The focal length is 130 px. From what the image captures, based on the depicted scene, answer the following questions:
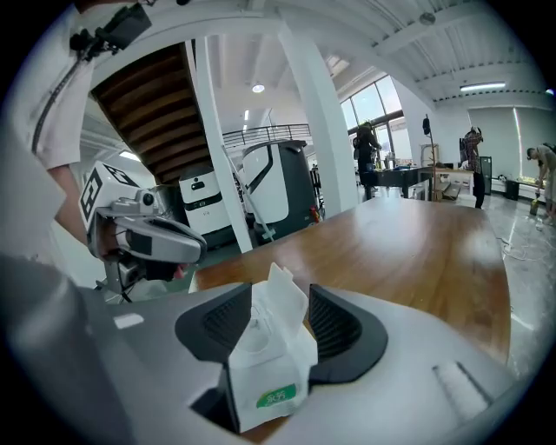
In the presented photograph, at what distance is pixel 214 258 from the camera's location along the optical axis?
54.85 inches

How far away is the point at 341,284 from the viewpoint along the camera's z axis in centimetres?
21.9

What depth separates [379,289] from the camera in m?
0.18

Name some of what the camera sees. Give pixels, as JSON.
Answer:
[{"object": "pack", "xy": [270, 366]}]

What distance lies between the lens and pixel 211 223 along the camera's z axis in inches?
61.13

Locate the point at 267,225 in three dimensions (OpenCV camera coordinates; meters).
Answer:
(-0.129, 0.053, 1.340)

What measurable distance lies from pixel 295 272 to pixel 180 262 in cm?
24.0

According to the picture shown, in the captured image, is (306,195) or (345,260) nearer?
(345,260)

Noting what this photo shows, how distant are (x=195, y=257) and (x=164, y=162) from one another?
2874mm

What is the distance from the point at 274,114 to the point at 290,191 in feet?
22.74

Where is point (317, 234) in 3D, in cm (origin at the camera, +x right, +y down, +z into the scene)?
(13.1, 4.8, 44.3)

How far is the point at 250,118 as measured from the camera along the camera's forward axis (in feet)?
18.54

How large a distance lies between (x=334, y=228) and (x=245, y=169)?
1.14m

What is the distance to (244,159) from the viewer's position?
1.24 meters

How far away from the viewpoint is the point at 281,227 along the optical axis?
132.9 cm

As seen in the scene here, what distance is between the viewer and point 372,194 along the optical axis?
128.2 cm

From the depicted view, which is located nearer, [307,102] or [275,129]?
[307,102]

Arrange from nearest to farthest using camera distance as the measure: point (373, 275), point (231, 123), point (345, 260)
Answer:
point (373, 275), point (345, 260), point (231, 123)
